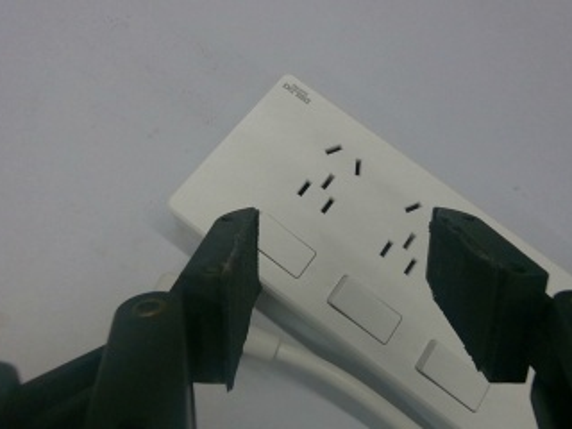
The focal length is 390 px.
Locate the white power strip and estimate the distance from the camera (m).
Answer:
(360, 222), 0.165 m

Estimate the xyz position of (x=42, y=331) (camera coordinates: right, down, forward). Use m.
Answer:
(-0.103, 0.050, 0.170)

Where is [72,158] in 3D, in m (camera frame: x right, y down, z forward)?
(-0.102, -0.027, 0.191)

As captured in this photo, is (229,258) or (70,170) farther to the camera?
(70,170)

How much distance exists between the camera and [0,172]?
0.613 ft

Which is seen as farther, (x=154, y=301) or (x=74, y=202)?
(x=74, y=202)

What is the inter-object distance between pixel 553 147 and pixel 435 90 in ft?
0.243

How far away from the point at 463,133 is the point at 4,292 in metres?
0.235

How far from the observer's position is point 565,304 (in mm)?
66

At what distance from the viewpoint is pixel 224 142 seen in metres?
0.172

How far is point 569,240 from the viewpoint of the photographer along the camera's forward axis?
0.640ft

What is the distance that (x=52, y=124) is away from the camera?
0.195 m

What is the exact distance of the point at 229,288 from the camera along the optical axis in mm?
72

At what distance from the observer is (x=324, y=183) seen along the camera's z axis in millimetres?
169

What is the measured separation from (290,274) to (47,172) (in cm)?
12.6

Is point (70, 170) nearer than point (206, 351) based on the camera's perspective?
No

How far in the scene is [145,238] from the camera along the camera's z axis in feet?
0.600

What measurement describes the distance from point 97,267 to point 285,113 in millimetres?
109
